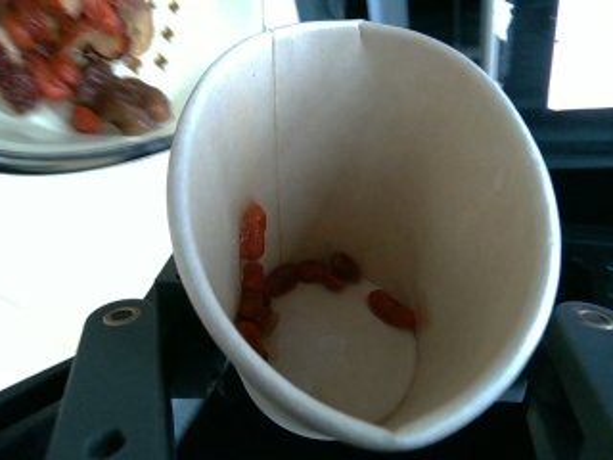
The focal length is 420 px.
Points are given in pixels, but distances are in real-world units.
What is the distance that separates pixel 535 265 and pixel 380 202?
5.9 cm

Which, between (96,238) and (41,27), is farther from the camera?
(96,238)

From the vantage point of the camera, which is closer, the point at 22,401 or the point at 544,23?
the point at 22,401

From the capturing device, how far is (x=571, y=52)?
1.620 metres

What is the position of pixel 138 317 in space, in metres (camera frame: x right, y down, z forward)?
(-0.028, 0.015, 0.069)

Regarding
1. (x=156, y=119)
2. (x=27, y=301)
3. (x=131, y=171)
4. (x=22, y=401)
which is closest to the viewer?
(x=22, y=401)

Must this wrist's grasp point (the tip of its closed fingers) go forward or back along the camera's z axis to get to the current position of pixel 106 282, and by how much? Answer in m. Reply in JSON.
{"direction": "forward", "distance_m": 0.147}

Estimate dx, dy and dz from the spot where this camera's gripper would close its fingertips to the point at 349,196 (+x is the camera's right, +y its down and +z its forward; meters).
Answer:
(0.007, -0.017, 0.020)

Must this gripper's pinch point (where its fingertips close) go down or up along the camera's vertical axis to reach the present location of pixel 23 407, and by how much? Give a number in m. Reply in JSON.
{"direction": "down", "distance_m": 0.021}

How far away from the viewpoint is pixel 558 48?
161.2 cm

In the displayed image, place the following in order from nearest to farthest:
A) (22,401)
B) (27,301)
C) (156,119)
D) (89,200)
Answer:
(22,401), (156,119), (27,301), (89,200)

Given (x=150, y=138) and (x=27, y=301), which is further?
(x=27, y=301)

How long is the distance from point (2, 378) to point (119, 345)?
0.670 feet

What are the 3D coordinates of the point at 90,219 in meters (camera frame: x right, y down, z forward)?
(-0.128, -0.006, 0.245)

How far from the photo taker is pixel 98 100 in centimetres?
11.8

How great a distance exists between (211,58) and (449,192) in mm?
113

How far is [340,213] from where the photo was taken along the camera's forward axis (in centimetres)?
14.0

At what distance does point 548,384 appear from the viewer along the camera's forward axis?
2.83 inches

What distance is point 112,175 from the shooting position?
0.254 meters

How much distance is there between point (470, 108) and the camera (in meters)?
0.088

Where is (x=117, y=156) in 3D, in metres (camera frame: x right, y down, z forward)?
(-0.050, -0.020, 0.110)

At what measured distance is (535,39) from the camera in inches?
62.69

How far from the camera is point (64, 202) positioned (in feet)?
0.750

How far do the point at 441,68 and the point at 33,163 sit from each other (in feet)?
0.302

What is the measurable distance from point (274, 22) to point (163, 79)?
0.279 meters

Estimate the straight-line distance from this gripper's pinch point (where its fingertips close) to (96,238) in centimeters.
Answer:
19.2
